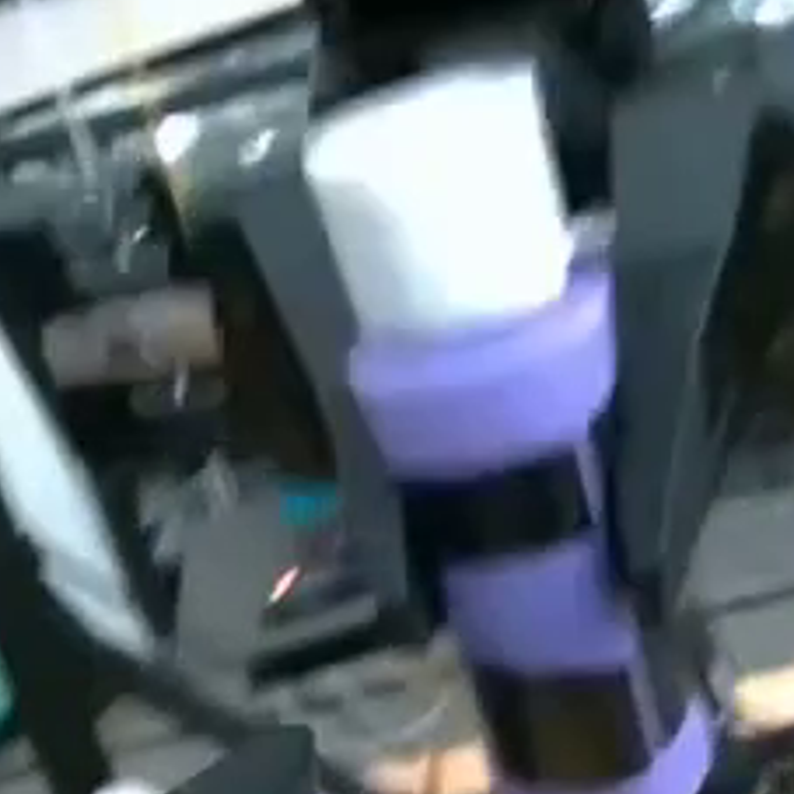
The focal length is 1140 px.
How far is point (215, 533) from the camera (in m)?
1.492
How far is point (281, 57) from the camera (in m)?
3.613
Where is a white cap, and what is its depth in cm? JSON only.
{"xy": [435, 187], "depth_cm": 11.8}
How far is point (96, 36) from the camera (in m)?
3.488
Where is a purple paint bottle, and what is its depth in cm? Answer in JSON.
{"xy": [484, 372], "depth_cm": 12.3}
